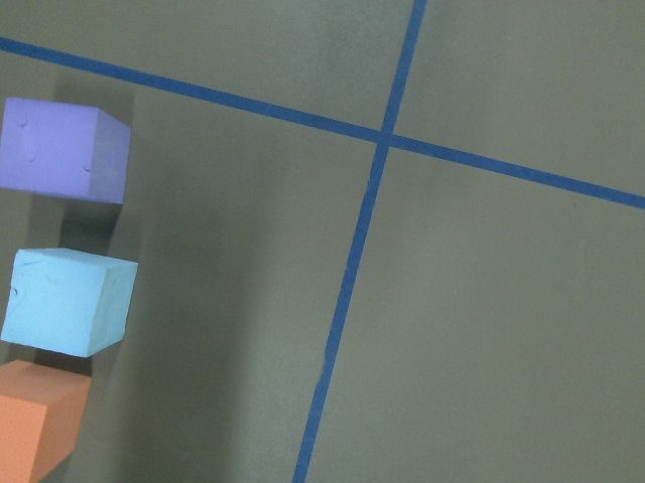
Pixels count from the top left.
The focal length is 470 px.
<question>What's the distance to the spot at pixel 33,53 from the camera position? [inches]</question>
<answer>14in</answer>
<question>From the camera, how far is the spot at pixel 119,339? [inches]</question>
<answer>14in</answer>
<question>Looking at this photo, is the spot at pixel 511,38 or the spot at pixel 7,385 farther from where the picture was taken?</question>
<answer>the spot at pixel 511,38</answer>
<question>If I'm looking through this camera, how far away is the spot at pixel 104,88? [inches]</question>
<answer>15in</answer>
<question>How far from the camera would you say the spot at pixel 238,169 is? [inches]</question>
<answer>15in</answer>
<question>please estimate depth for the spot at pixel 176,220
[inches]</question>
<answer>15in</answer>
